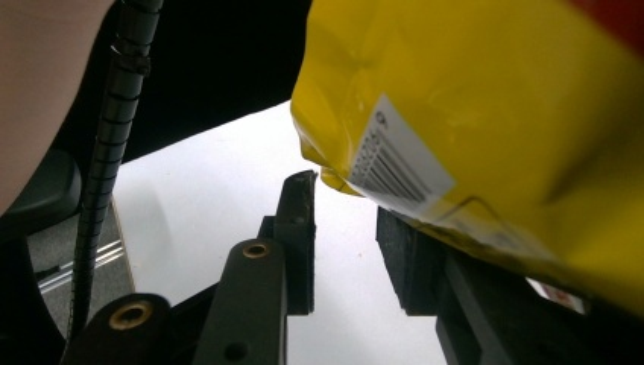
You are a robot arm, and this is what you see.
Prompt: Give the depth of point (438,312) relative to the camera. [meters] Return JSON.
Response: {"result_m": 0.079}

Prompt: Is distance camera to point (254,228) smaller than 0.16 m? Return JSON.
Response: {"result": false}

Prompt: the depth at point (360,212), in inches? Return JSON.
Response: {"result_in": 11.6}

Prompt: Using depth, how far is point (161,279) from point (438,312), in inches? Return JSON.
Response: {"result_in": 9.8}

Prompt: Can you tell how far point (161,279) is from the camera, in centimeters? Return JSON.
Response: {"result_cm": 26.7}

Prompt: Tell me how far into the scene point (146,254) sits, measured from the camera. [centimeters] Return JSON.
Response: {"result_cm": 28.6}

